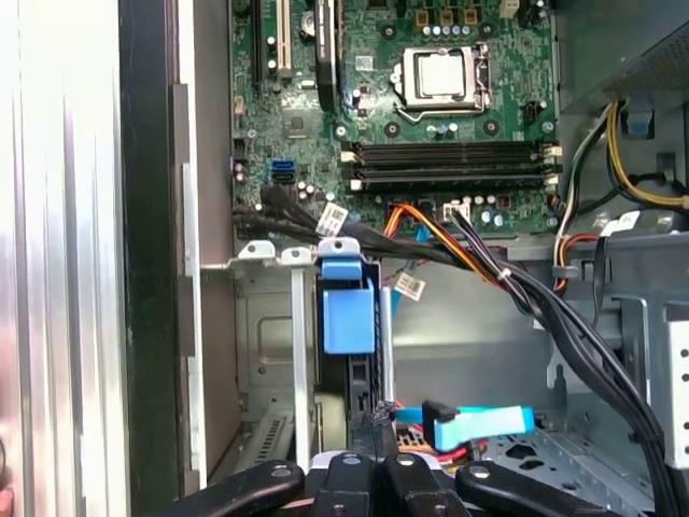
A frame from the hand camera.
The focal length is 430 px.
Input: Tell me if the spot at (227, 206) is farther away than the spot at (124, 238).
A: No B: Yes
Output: B
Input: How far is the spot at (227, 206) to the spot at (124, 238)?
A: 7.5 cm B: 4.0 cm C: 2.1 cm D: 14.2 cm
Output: D
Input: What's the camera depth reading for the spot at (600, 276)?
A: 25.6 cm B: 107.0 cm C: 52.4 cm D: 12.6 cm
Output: A
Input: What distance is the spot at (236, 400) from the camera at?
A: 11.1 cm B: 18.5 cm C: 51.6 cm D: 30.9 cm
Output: D
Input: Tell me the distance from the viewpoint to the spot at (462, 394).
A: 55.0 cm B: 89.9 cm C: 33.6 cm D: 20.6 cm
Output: C
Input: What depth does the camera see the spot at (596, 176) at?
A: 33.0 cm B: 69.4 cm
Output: A
